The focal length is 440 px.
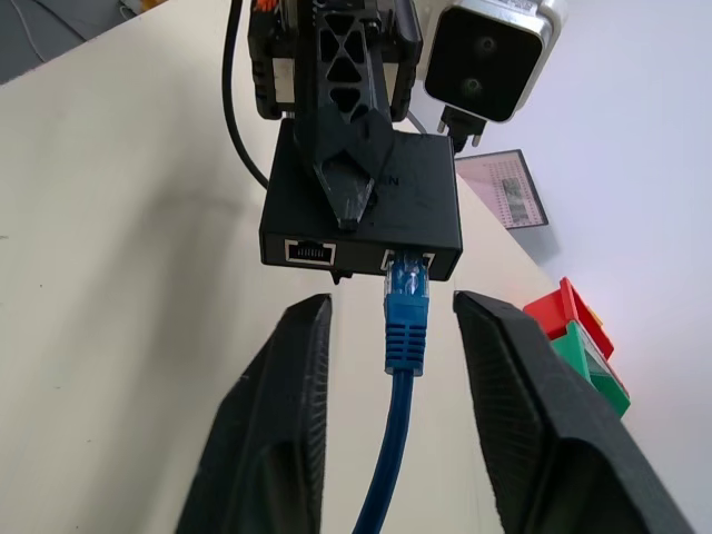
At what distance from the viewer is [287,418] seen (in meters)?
0.061

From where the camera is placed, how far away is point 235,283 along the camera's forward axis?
0.269m

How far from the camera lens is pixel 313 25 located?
0.136 m

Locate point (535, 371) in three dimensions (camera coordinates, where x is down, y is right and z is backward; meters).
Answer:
(0.016, 0.028, -0.066)

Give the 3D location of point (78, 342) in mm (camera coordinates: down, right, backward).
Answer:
(34, -117, -190)

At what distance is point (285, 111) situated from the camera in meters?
0.187

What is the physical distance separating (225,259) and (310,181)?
16.6 centimetres

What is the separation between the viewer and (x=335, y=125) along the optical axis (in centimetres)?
11.7

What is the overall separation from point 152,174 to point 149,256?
2.37 inches

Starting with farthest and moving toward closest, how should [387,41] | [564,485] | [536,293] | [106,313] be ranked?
[536,293]
[106,313]
[387,41]
[564,485]

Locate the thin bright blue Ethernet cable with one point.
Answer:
[403,324]

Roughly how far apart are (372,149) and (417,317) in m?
0.047

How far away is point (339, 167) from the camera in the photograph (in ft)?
0.385

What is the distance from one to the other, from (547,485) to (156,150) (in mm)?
284

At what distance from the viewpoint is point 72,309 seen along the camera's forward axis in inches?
7.68

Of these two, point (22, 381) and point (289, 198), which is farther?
point (22, 381)

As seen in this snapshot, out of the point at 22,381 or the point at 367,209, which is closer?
the point at 367,209

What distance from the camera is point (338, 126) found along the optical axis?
0.117 m

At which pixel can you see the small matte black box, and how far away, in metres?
[421, 207], 0.122 metres
